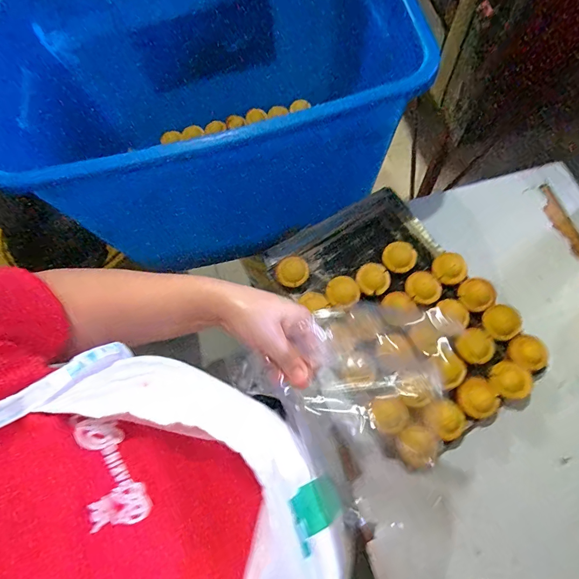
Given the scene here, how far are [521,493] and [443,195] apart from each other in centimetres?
58.0

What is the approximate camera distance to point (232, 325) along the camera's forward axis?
38.5 centimetres

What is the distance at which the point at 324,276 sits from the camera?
2.511 feet

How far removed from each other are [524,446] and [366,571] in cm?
33.3

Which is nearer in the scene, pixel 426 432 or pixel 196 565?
pixel 196 565

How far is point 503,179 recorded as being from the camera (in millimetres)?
843

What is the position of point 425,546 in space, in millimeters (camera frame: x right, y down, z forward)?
(217, 412, 604)

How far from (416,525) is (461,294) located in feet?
1.328

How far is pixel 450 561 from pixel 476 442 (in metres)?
0.187

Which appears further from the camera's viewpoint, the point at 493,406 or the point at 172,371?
the point at 493,406

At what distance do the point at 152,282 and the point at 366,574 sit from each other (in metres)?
0.570

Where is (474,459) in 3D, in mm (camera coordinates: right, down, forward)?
(314, 288, 641)

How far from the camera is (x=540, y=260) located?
2.466 ft

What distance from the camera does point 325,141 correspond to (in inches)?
25.00

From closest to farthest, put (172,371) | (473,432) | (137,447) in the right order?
1. (137,447)
2. (172,371)
3. (473,432)

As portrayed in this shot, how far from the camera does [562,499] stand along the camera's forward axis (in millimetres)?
626

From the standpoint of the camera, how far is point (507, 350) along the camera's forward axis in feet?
2.193

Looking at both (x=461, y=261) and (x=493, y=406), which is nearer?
(x=493, y=406)

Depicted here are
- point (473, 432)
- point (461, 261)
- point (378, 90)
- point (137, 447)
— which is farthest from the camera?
point (461, 261)

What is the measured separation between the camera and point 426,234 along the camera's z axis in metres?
0.793

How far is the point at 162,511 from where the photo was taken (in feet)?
0.742

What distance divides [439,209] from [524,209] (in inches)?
7.04

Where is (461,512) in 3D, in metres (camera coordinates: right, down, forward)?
(0.280, 0.364, 0.616)
